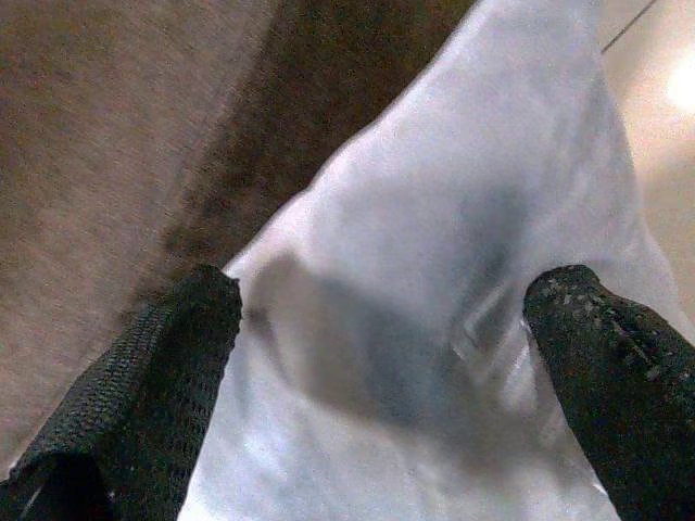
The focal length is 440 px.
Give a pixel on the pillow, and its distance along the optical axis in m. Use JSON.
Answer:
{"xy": [456, 217], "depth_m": 0.101}

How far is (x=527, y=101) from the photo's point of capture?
0.098 metres

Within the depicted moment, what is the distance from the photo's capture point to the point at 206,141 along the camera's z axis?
0.160 metres

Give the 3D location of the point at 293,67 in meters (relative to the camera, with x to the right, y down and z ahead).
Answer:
(-0.019, -0.072, 0.168)

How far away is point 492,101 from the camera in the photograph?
0.099 meters

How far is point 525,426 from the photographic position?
10.5 centimetres

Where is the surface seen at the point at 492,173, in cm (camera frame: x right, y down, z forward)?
(3.4, -1.9, 10.0)

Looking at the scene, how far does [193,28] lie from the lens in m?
0.148

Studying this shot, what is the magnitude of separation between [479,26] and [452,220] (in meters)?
0.045

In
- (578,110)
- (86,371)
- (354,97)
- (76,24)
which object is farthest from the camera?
(354,97)

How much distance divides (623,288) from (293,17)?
0.140 metres

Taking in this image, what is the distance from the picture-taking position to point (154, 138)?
0.155 meters

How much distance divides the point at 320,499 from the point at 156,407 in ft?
0.207

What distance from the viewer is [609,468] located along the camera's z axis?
2.87 inches

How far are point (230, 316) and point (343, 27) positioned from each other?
0.433 feet

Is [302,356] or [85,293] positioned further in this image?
[85,293]

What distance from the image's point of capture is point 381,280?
0.340 feet

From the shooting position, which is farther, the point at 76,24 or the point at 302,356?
the point at 76,24
